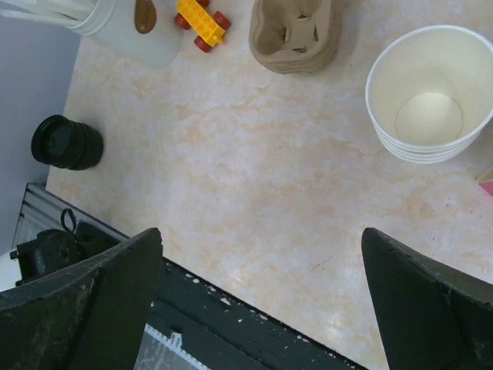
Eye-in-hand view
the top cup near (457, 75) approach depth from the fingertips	16.9 cm
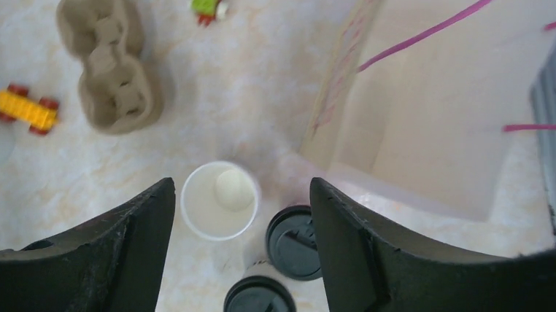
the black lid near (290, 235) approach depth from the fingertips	7.3 cm
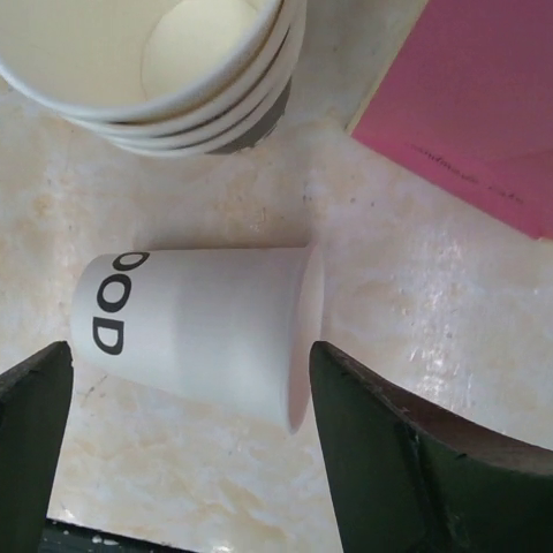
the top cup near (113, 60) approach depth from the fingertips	12.2 cm
